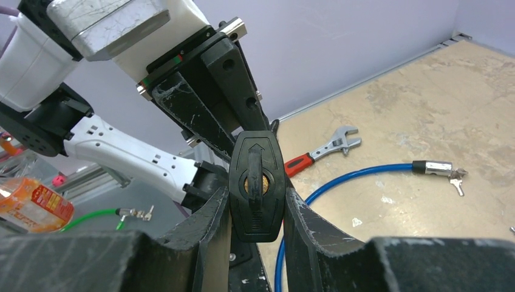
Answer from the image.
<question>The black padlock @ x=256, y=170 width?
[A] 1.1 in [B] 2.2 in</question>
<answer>A</answer>
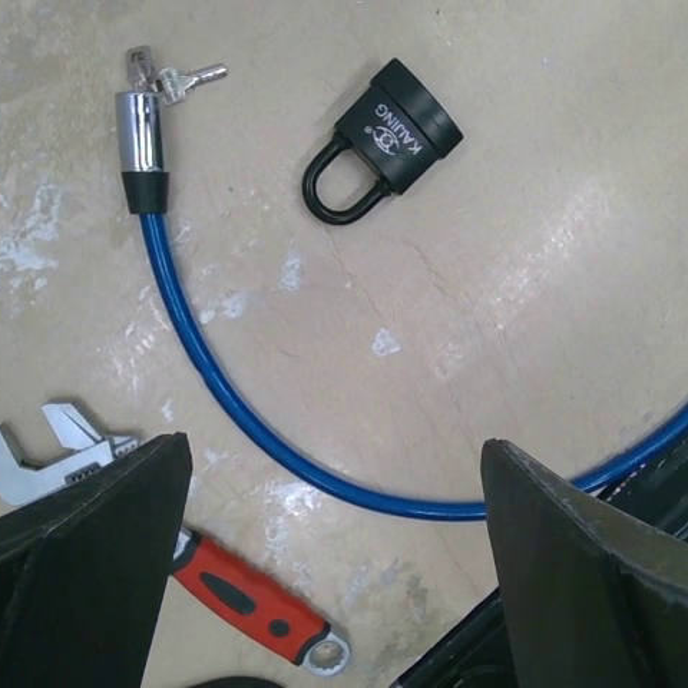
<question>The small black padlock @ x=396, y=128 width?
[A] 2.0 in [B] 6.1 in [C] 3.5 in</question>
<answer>A</answer>
